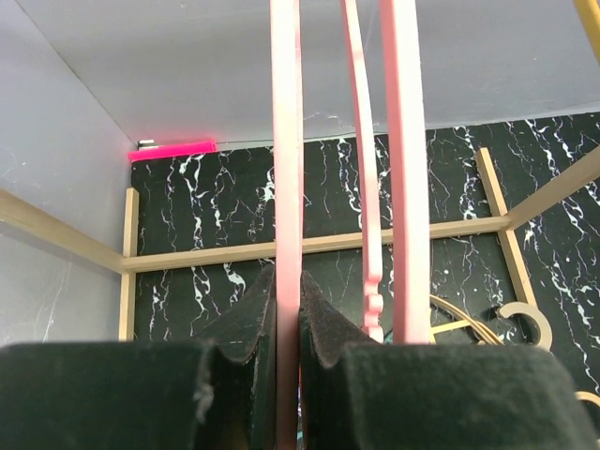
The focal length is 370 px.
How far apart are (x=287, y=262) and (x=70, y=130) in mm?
511

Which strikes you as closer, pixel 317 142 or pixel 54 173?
pixel 54 173

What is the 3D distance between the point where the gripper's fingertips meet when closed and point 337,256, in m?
0.44

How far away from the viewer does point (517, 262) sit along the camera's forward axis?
0.54 m

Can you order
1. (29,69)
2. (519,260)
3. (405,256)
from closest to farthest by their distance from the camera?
1. (405,256)
2. (29,69)
3. (519,260)

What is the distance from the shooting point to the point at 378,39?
49.0 centimetres

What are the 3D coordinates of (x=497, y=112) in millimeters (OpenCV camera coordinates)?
(356, -201, 634)

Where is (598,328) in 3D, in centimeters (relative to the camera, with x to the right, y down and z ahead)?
(44.2, 14.6, 52.5)

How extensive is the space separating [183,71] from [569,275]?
648mm

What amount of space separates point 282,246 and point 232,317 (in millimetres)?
24

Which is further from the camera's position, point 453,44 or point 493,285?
point 493,285

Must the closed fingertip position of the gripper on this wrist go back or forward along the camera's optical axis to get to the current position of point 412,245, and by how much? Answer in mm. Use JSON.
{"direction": "back", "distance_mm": 58}

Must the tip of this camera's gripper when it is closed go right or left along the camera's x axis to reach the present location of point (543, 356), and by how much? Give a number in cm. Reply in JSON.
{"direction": "right", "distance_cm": 2.6}

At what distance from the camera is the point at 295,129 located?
102 millimetres

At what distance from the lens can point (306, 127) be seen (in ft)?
2.10

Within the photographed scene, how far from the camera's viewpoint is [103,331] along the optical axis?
1.765 ft

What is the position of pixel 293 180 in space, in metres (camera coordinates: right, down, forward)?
(0.000, -0.013, 0.102)

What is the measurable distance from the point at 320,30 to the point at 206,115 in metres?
0.24

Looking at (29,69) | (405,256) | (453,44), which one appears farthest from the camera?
(453,44)

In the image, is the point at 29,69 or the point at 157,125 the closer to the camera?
the point at 29,69

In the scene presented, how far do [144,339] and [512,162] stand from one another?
663mm

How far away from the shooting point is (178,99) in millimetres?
572

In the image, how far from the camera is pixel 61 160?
0.47 metres

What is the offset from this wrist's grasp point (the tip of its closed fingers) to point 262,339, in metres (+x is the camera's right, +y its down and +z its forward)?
(-0.005, 0.004, -0.073)

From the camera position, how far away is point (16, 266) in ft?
1.27

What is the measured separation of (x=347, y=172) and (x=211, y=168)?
23.6cm

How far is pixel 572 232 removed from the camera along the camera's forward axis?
575 millimetres
